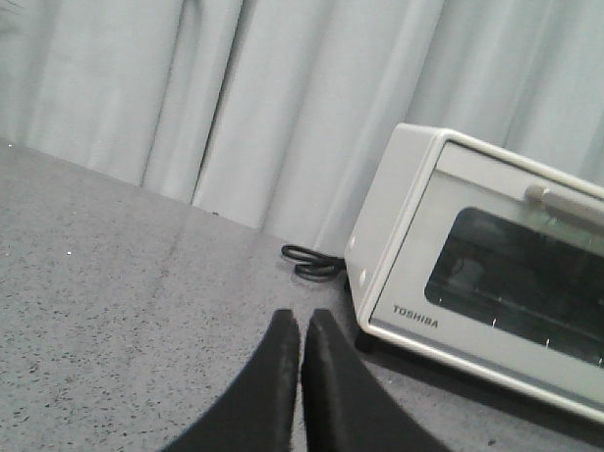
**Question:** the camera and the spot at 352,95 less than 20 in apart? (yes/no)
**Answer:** no

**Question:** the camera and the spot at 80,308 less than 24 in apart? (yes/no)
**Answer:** yes

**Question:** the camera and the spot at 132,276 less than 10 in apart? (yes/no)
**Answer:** no

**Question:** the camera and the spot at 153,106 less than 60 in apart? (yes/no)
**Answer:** yes

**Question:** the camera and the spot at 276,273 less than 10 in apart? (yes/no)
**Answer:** no

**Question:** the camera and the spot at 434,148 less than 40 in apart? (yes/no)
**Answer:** yes

